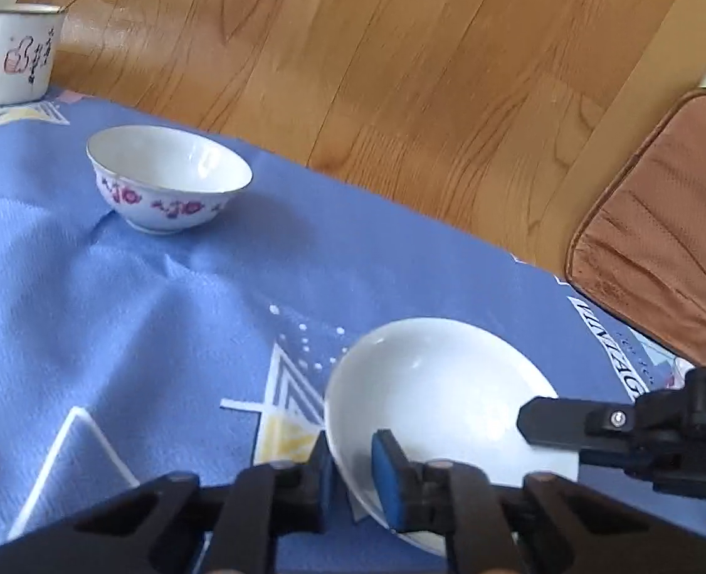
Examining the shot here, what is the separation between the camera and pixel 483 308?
0.320m

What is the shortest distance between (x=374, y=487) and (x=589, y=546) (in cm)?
8.2

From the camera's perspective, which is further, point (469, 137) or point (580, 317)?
point (469, 137)

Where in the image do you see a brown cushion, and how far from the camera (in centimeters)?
(688, 223), 47.7 centimeters

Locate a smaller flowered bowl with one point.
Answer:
(168,179)

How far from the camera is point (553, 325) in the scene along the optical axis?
351 millimetres

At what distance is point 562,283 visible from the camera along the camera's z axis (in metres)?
0.462

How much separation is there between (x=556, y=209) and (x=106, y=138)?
467 millimetres

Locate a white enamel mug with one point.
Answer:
(12, 53)

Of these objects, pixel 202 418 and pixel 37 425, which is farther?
pixel 202 418

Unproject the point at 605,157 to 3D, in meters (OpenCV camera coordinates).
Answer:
(0.288, -0.156, 0.469)

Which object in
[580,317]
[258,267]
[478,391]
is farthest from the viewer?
[580,317]

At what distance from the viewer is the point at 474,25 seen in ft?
1.322

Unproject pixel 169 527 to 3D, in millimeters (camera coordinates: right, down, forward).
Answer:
(-33, 42, 71)

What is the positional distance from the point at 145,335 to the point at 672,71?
563 mm

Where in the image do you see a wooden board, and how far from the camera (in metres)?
(381, 28), 0.411 metres

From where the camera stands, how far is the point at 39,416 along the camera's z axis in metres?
0.119

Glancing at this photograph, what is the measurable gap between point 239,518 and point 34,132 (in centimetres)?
32.3

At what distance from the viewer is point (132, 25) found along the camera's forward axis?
15.66 inches

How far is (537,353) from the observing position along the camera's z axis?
298 mm

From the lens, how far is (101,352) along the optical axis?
15.3 centimetres

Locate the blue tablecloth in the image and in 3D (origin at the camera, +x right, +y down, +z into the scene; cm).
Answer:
[6, 292], at (-14.2, -0.2, 15.3)
